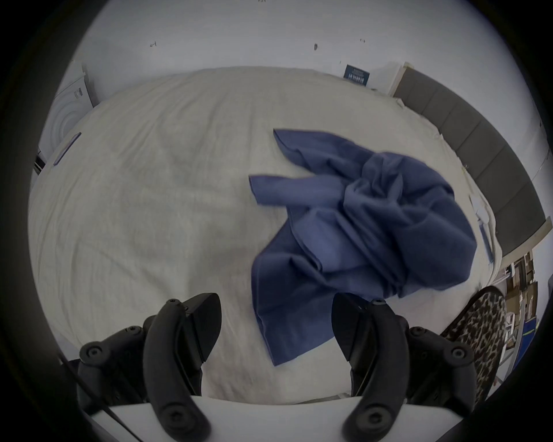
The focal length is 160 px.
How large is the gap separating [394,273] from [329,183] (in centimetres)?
13.6

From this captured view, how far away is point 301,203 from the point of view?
174 millimetres

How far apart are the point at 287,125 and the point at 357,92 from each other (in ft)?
1.770

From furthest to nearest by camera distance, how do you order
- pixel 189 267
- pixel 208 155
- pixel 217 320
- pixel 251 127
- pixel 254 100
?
1. pixel 254 100
2. pixel 251 127
3. pixel 208 155
4. pixel 189 267
5. pixel 217 320

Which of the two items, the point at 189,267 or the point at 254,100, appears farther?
the point at 254,100

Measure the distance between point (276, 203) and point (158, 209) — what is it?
5.31 inches

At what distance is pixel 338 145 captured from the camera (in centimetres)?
23.9

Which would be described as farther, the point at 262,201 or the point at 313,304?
the point at 262,201

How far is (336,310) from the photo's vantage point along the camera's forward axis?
3.87 inches

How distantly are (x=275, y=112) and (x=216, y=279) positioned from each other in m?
0.307

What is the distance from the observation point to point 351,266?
0.162 metres

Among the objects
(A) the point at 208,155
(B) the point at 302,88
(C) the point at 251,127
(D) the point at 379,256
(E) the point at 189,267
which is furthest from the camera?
(B) the point at 302,88

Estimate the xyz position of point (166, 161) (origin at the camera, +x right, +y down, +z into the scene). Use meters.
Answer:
(-0.156, -0.084, 0.186)

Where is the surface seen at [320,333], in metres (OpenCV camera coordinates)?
(0.042, 0.108, 0.129)

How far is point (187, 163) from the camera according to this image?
18.9 centimetres

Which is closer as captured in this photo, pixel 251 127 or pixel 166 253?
pixel 166 253

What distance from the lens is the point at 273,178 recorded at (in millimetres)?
183

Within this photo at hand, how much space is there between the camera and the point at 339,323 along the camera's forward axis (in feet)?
0.292

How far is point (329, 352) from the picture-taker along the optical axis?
0.114 meters

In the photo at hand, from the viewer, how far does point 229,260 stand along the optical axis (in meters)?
0.142

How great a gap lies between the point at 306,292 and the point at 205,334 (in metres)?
0.101

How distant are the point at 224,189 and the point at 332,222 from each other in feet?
0.424

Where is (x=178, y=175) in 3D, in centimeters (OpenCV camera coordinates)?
(-12.6, -5.9, 17.8)
